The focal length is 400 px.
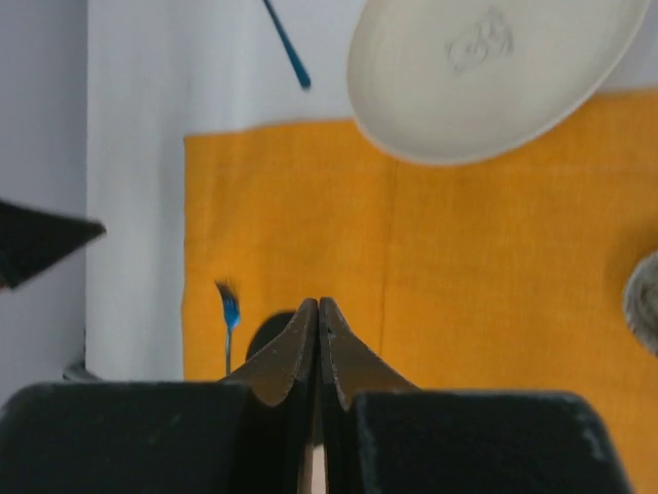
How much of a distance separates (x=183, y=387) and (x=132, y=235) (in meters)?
0.62

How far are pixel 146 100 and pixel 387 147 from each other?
1.335 ft

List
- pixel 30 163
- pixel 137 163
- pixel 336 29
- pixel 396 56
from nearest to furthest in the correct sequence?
1. pixel 396 56
2. pixel 336 29
3. pixel 137 163
4. pixel 30 163

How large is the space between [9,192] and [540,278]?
0.74 m

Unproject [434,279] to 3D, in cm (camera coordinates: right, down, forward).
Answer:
(8.7, 2.4, 33.1)

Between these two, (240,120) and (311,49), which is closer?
(311,49)

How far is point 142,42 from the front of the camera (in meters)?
0.55

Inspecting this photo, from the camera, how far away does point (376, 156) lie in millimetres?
355

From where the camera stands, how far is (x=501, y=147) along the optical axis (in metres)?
0.28

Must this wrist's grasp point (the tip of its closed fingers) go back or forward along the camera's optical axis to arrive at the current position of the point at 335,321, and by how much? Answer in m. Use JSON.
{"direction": "back", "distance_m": 0.032}

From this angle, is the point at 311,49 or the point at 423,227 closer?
the point at 423,227

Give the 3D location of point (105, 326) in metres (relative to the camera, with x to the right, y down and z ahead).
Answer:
(-0.361, 0.123, 0.646)

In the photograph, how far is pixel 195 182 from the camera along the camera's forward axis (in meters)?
0.50

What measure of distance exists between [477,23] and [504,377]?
0.885 ft

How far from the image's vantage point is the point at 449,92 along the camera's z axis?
1.043 ft

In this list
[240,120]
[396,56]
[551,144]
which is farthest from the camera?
[240,120]

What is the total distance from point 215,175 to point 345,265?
20.5cm

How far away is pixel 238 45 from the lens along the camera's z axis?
0.45 metres

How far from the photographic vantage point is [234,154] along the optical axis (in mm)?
454

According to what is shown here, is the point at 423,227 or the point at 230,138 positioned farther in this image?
the point at 230,138

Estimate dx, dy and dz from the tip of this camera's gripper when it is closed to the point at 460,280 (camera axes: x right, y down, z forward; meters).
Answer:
(0.108, 0.004, 0.170)

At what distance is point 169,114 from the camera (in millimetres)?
522

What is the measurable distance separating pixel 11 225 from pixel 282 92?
0.870ft

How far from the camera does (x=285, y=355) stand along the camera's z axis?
0.09 m

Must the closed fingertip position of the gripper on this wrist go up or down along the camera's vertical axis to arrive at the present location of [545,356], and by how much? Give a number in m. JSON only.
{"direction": "down", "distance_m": 0.056}

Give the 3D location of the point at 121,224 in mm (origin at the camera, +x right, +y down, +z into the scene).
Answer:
(-311, -38, 602)

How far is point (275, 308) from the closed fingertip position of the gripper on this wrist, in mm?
290
